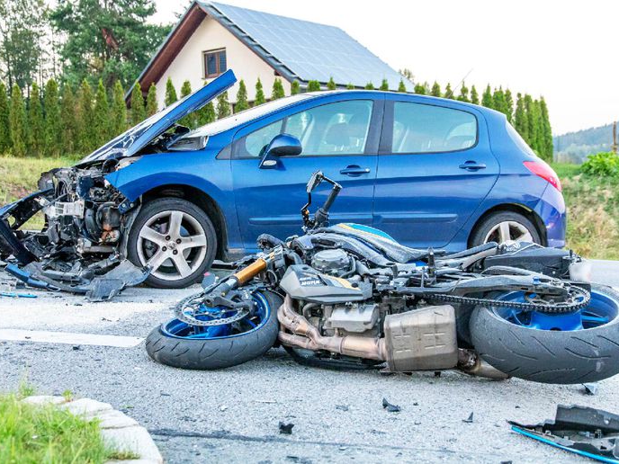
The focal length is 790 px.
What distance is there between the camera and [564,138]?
131ft

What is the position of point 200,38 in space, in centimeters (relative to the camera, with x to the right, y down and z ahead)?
(-418, -741, 3017)

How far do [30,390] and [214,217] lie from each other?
12.2 ft

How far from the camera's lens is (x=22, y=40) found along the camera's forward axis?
50.5m

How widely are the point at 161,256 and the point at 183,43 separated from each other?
25337 mm

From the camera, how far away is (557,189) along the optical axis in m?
7.49

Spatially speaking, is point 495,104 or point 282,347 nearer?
point 282,347

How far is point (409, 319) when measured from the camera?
380 centimetres

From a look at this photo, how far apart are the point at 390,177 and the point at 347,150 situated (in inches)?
17.9

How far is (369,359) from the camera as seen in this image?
4.03m

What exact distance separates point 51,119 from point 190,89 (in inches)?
169

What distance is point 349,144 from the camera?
7072 millimetres

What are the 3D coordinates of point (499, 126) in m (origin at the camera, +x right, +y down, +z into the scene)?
(1.79, -0.99, 7.44)

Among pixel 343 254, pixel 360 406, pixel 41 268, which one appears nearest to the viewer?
pixel 360 406

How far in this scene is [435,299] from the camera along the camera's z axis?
389 centimetres

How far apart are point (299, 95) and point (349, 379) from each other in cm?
397

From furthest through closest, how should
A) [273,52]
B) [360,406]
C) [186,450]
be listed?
[273,52], [360,406], [186,450]

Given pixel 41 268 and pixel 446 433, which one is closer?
pixel 446 433

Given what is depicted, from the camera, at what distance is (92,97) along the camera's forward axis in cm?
2271

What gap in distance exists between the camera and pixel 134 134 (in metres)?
6.87

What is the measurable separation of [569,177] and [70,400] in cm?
2041

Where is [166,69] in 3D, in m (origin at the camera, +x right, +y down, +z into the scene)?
(-5.65, -6.44, 31.29)

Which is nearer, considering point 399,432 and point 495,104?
point 399,432
